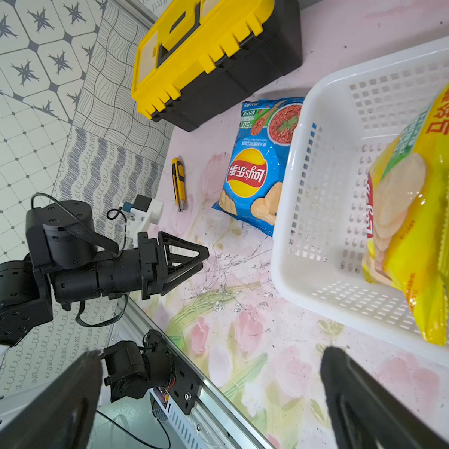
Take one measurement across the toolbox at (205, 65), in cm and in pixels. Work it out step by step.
True size ≈ 36.0 cm
Edge pixels: (135, 65), (299, 65)
Apparent size = 299 − 135 = 164 px
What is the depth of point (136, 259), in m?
0.346
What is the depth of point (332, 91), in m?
0.319
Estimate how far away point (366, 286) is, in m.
0.322
